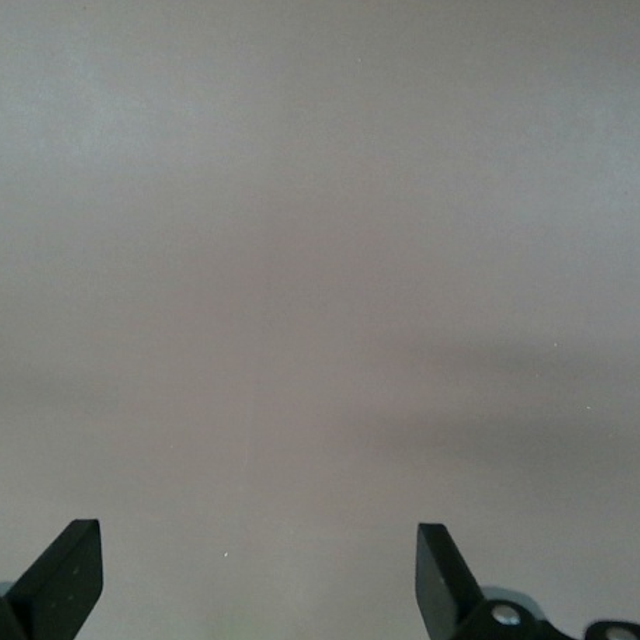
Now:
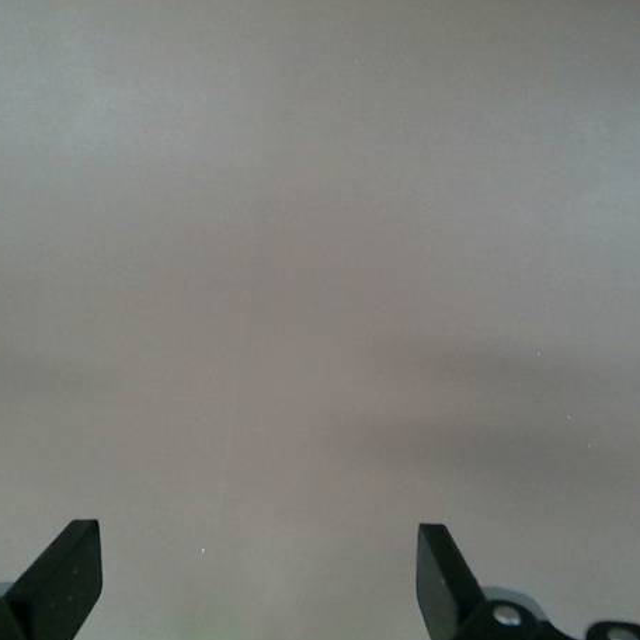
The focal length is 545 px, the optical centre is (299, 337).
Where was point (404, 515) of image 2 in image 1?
[423, 513]
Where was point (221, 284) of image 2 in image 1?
[233, 288]
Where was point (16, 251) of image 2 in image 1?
[30, 265]
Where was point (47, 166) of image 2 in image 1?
[56, 179]
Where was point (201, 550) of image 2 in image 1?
[224, 555]
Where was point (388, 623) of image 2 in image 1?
[413, 621]
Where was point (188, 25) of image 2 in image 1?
[190, 33]
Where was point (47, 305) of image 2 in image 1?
[62, 317]
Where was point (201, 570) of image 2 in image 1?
[225, 574]
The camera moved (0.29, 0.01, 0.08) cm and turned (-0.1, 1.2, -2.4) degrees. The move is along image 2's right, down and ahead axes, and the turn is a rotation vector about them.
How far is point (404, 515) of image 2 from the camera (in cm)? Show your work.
Match in image 1: (423, 513)
Lens distortion: small
Corrected for the turn = (423, 513) rotated by (0.1, -1.2, 2.4) degrees = (404, 516)
Shift in y = 516 - 515 = 1 px, too small to triangulate
Depth by eye ~ 60.5 cm
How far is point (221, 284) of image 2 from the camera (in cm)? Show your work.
Match in image 1: (233, 288)
Lens distortion: small
Corrected for the turn = (233, 288) rotated by (0.1, -1.2, 2.4) degrees = (224, 284)
Shift in x = 224 - 221 = 3 px, too small to triangulate
Depth by eye ~ 54.6 cm
